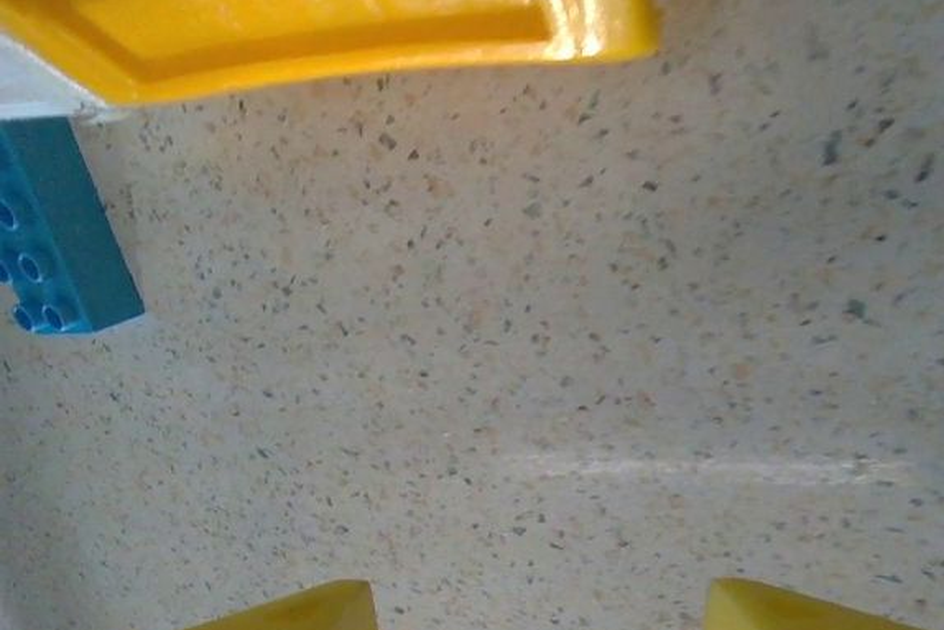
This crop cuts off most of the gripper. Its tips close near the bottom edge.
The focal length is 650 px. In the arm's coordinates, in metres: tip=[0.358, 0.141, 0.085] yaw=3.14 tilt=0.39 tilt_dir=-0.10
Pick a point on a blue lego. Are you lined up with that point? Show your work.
Blue lego: at (63, 265)
Going straight down, the gripper lands at: (653, 396)
Gap right in the picture: about -0.177 m
Gap up in the picture: about 0.023 m
Picture right, in the arm's axes = (cos(yaw), sin(yaw)) = (cos(3.14), sin(3.14)) = (-1.000, 0.002)
Picture up, in the arm's axes = (-sin(yaw), cos(yaw)) = (-0.002, -1.000)
Move = gap right * picture right + gap up * picture up = -0.177 * (-1.000, 0.002) + 0.023 * (-0.002, -1.000) = (0.177, -0.023) m
Target = tip + move = (0.358, 0.141) + (0.177, -0.023) = (0.535, 0.118) m
Length of the move = sqrt(0.177^2 + (-0.023)^2) = 0.178 m
Lined up (within 0.02 m)? 0.178 >= 0.02, so no
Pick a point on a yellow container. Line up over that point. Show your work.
Yellow container: at (137, 35)
Going straight down, the gripper lands at: (653, 396)
Gap right in the picture: about -0.092 m
Gap up in the picture: about 0.080 m
Picture right, in the arm's axes = (cos(yaw), sin(yaw)) = (cos(3.14), sin(3.14)) = (-1.000, 0.002)
Picture up, in the arm's axes = (-sin(yaw), cos(yaw)) = (-0.002, -1.000)
Move = gap right * picture right + gap up * picture up = -0.092 * (-1.000, 0.002) + 0.080 * (-0.002, -1.000) = (0.092, -0.080) m
Target = tip + move = (0.358, 0.141) + (0.092, -0.080) = (0.450, 0.061) m
Length of the move = sqrt(0.092^2 + (-0.080)^2) = 0.122 m
Lined up to begin with (within 0.02 m)? 0.122 >= 0.02, so no
